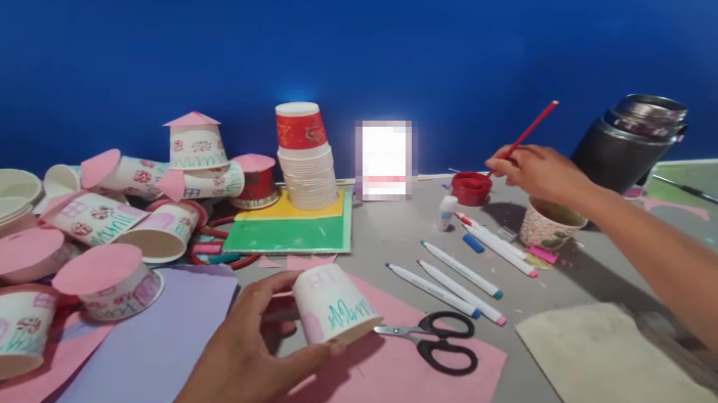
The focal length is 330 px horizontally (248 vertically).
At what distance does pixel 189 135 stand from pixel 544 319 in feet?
1.553

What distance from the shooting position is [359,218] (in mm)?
504

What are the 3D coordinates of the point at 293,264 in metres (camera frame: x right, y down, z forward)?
(-0.077, 0.096, 0.429)

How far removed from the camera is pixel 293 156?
1.405 ft

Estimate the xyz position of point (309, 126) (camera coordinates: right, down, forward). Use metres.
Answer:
(-0.062, -0.124, 0.395)

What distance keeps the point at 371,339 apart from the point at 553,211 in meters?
0.303

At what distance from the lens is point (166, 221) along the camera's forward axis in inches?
15.53

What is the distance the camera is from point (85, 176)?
39.7cm

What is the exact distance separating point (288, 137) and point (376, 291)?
26.0cm

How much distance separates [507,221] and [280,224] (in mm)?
326

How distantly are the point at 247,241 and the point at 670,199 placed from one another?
26.26 inches

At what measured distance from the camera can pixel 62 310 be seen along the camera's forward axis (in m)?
0.385

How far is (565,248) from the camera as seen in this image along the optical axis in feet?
1.487

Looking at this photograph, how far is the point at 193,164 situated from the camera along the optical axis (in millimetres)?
398

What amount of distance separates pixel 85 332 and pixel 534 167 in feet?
1.675

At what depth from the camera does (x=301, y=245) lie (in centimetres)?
44.5

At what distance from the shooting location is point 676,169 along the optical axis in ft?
1.969

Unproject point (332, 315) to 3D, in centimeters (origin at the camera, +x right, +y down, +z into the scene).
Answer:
(-2.1, 12.0, 30.3)

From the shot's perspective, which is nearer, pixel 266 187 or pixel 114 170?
pixel 114 170
